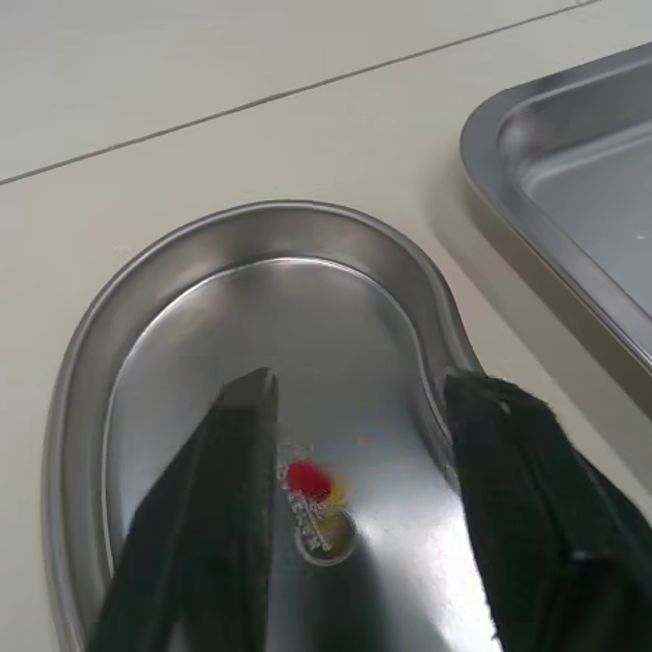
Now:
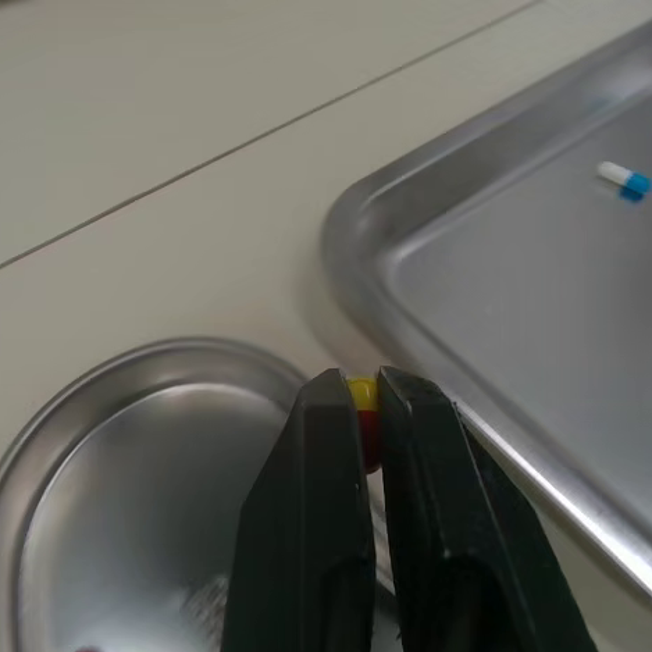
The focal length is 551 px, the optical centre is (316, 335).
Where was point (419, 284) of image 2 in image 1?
[563, 205]
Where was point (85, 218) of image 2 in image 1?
[226, 111]
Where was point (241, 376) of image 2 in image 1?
[358, 254]
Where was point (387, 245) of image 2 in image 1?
[533, 161]
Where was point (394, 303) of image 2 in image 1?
[536, 203]
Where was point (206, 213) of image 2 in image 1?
[344, 117]
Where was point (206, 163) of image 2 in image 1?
[351, 76]
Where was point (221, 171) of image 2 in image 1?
[365, 84]
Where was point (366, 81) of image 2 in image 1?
[531, 18]
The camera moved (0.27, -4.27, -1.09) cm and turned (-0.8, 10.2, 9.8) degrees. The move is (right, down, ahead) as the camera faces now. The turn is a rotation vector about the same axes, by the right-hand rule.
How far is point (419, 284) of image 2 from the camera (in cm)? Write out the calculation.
In image 1: (563, 205)
Lens distortion: small
Without the rotation = (563, 205) rotated by (0.8, -10.2, -9.8) degrees = (430, 174)
Shift in y = 174 - 284 = -110 px
Pixels from centre = 174 - 335 = -161 px
Depth = (focal length * move down - pixels from centre * move ahead) / shift = (551 * (-4.27) - (-161) * (-1.09)) / (-110) = (-2352.77 - 175.49) / (-110) = -2528.26 / (-110) = 23.0 cm
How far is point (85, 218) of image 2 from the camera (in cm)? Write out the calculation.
In image 1: (226, 111)
Lens distortion: small
Without the rotation = (226, 111) rotated by (0.8, -10.2, -9.8) degrees = (80, 118)
Shift in y = 118 - 218 = -100 px
Pixels from centre = 118 - 335 = -217 px
Depth = (focal length * move down - pixels from centre * move ahead) / shift = (551 * (-4.27) - (-217) * (-1.09)) / (-100) = (-2352.77 - 236.53) / (-100) = -2589.3 / (-100) = 25.9 cm
